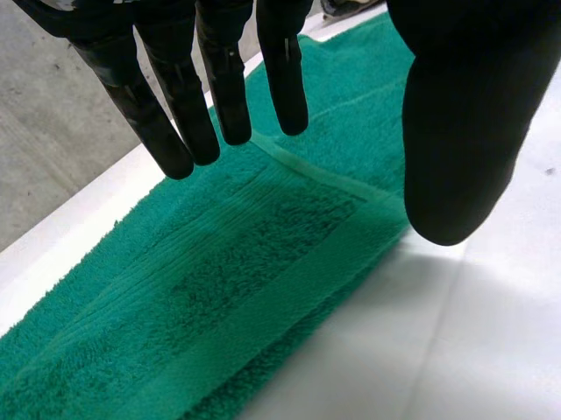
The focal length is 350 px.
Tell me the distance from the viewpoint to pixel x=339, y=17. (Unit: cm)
roughly 57 centimeters
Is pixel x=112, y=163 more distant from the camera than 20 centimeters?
yep
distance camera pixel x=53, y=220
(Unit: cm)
roughly 46 centimeters
